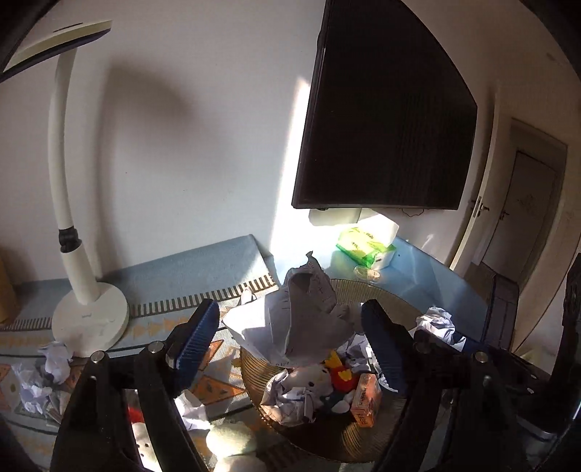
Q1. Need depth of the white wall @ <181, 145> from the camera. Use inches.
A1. 12.0in

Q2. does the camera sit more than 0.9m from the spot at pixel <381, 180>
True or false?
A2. false

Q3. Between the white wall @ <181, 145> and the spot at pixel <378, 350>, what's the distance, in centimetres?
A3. 36.7cm

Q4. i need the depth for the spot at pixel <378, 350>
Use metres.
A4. 0.087m

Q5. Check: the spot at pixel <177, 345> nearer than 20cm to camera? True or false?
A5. true

